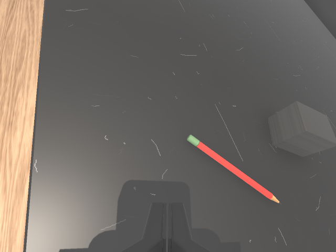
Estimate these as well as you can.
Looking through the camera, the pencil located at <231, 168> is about 9 in away.
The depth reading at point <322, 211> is 11 in.
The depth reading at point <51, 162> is 6 in.
